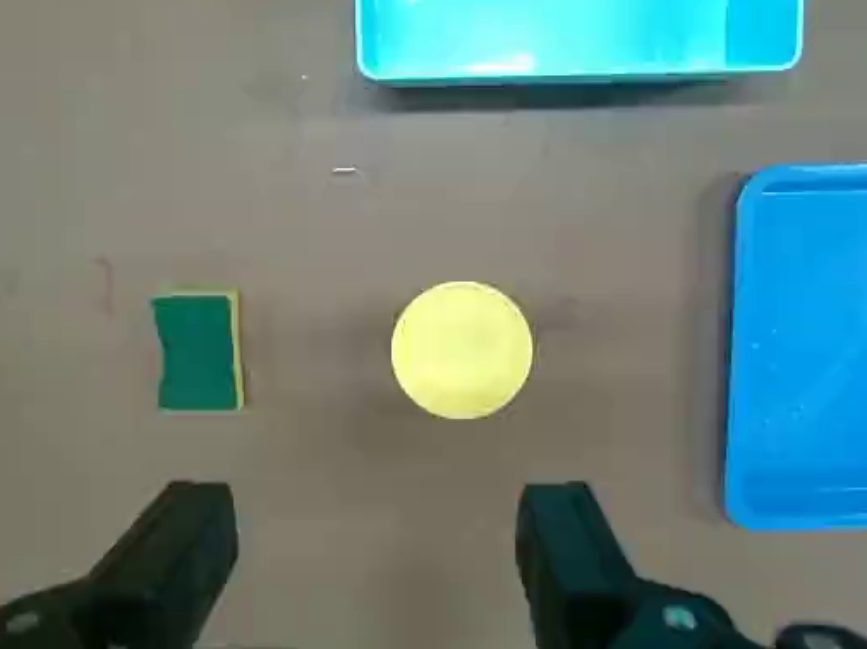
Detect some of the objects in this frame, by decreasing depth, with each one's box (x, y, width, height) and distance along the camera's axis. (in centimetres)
green and yellow sponge: [153, 290, 93, 122], 58.8 cm
yellow round disc: [391, 282, 141, 137], 57.6 cm

